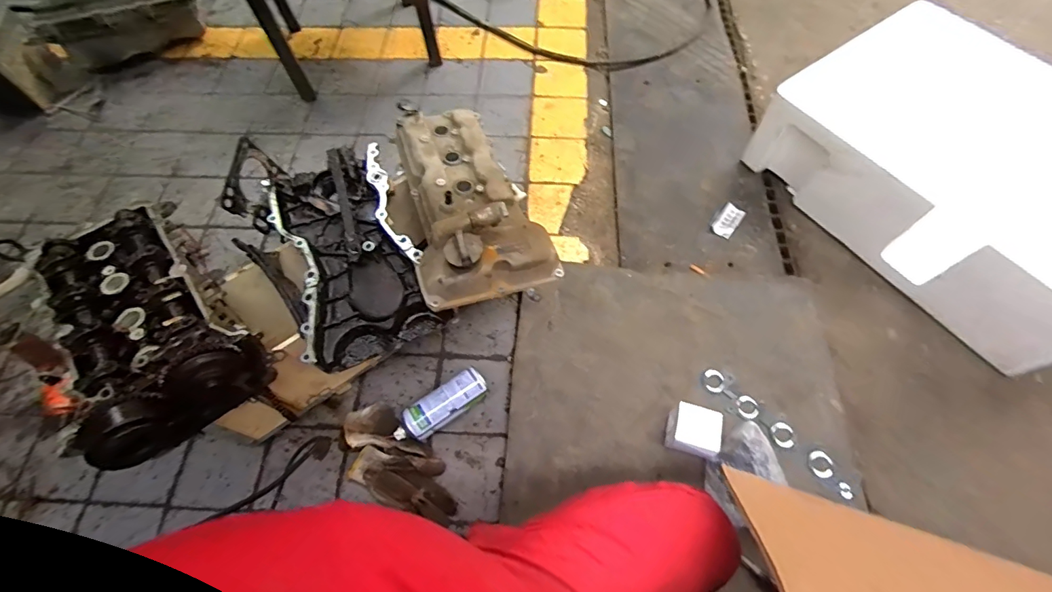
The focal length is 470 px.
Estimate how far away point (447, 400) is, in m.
0.86
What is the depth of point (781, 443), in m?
0.88
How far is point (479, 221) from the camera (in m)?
0.72
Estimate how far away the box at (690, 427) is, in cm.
85.0
